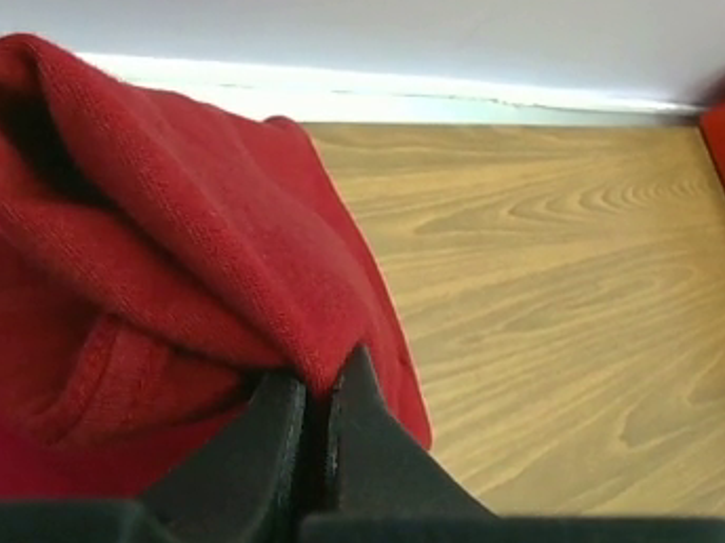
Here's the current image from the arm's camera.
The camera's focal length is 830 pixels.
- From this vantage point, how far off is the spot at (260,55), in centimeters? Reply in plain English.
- The spot at (260,55) appears at a camera distance of 45.2 cm.
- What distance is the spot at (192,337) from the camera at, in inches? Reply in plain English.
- Seen from the camera, the spot at (192,337) lies at a depth of 4.8 in.
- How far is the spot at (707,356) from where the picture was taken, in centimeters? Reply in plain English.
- Measured from the camera, the spot at (707,356) is 68.7 cm away.
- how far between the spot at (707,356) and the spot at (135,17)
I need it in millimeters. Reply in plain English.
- The vector from the spot at (707,356) to the spot at (135,17) has a length of 534 mm.
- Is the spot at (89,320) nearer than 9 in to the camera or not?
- Yes
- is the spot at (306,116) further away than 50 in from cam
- No
